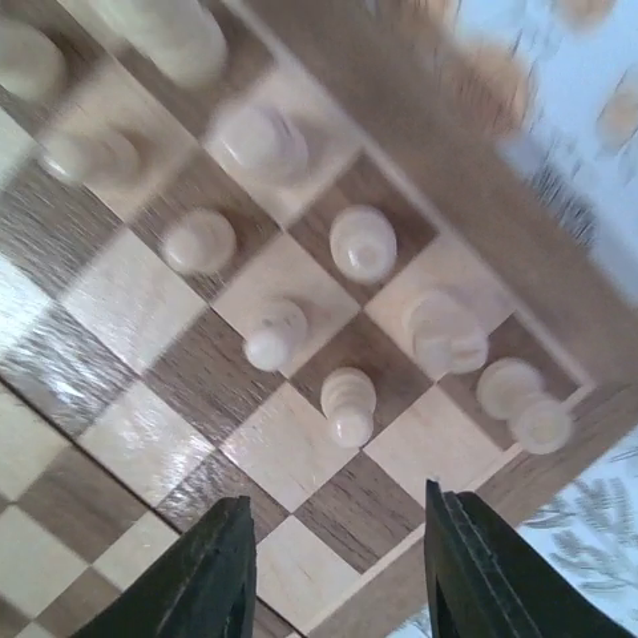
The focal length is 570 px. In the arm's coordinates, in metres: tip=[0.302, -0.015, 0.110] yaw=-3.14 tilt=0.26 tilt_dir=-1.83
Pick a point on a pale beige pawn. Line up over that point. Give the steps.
Pale beige pawn: pixel (346, 388)
Going straight down, the gripper lands at: (340, 427)
Error right in the image ≈ 0.002 m
Error up in the image ≈ 0.004 m
Image right, in the arm's axes = (cos(yaw), sin(yaw)) = (cos(-3.14), sin(-3.14)) = (-1.000, -0.002)
Image up, in the arm's axes = (-sin(yaw), cos(yaw)) = (0.002, -1.000)
Move = error right · image right + error up · image up = 0.002 · (-1.000, -0.002) + 0.004 · (0.002, -1.000) = (-0.002, -0.004) m
Goal = tip + move = (0.302, -0.015) + (-0.002, -0.004) = (0.300, -0.019) m
Length of the move = √((-0.002)² + (-0.004)²) = 0.004 m
Lined up already (within 0.02 m)? 0.004 < 0.02, so yes
